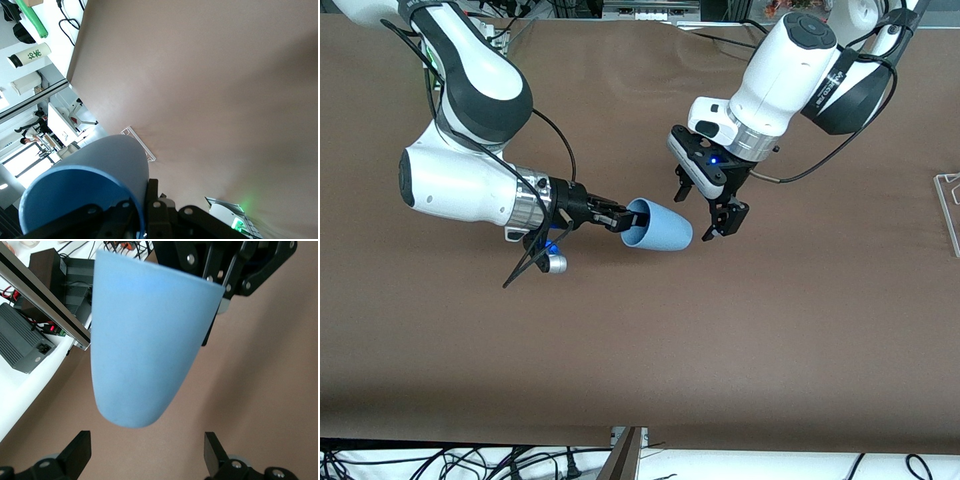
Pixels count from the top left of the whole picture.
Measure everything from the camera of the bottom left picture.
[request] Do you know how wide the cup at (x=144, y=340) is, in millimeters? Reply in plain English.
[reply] Edge to edge, the cup at (x=144, y=340) spans 77 mm.
